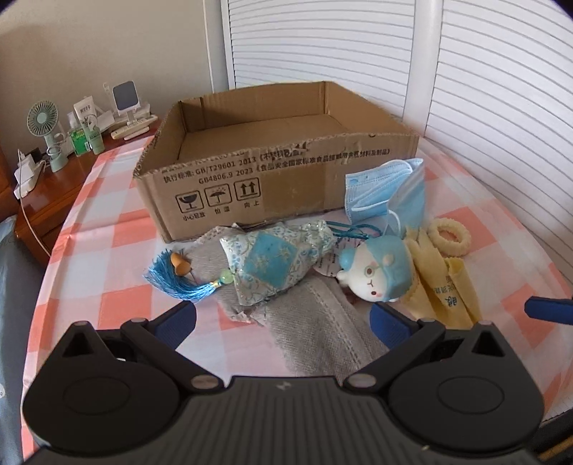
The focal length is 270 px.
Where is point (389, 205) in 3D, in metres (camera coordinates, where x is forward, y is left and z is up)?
(0.187, -0.080, 0.026)

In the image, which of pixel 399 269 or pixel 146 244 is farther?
pixel 146 244

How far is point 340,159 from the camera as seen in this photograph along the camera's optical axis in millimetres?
212

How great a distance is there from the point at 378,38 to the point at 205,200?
48.9 cm

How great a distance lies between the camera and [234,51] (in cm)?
77.7

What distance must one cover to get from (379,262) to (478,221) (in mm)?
174

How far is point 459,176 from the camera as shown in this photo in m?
0.291

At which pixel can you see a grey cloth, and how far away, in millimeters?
(315, 321), 158 millimeters

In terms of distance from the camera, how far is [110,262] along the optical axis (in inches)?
8.81

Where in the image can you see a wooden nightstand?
[53, 186]

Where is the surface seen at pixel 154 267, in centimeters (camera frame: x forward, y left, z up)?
(21.4, 11.1, -2.3)

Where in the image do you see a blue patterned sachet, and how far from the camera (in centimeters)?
(271, 264), 17.3 centimeters

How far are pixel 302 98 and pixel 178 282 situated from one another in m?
0.349

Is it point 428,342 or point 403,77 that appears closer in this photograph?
point 428,342

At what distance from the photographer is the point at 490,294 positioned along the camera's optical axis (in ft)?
0.570

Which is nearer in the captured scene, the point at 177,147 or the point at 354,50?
the point at 177,147

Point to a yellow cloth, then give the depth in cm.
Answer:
[440,283], 15.8 cm

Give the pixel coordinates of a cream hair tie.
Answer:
(449, 235)

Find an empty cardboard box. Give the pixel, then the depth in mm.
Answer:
(275,168), 204 mm

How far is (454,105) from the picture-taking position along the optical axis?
33.4 cm

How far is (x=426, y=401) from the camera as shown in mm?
48

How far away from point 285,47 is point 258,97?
0.384 m

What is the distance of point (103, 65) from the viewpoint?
58.2 centimetres
